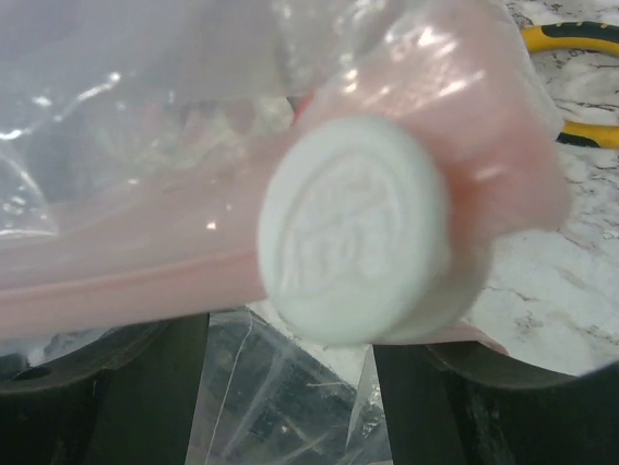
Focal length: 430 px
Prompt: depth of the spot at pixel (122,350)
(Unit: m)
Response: 0.086 m

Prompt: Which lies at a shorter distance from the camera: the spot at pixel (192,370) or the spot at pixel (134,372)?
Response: the spot at pixel (134,372)

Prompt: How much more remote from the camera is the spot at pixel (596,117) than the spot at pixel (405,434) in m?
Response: 0.133 m

